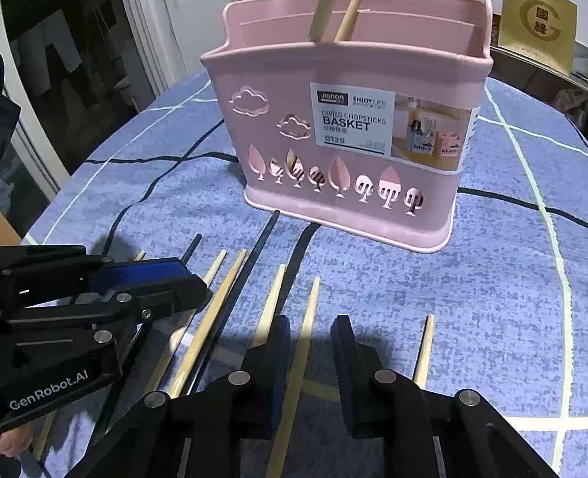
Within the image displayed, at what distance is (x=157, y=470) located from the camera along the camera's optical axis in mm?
43

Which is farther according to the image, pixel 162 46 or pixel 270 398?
pixel 162 46

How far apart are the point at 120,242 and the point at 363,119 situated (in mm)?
201

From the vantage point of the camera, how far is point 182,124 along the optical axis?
1.086 ft

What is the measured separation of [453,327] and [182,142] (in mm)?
313

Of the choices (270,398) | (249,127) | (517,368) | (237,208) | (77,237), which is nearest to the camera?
(270,398)

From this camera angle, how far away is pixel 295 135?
13.9 centimetres

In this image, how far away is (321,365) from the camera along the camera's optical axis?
0.117m

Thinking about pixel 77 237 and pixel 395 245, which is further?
pixel 77 237

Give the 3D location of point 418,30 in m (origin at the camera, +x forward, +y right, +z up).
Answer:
(0.099, 0.060, 0.106)

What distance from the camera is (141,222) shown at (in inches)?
8.09

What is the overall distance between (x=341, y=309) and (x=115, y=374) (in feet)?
0.347

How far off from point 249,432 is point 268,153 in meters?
0.141

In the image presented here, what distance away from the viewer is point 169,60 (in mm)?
880

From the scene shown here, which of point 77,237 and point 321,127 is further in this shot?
point 77,237

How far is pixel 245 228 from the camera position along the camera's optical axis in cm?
18.0

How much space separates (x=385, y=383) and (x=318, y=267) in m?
0.087

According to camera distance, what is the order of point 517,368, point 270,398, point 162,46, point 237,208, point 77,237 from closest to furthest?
point 270,398, point 517,368, point 237,208, point 77,237, point 162,46

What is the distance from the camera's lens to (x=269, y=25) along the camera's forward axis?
132 mm

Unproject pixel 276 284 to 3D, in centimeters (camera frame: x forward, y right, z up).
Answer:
(14.9, -0.9, -2.4)

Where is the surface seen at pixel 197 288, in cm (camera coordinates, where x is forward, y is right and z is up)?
(13.6, -5.0, -2.5)

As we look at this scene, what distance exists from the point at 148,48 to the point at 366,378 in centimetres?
132.1

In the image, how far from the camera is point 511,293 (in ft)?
0.380
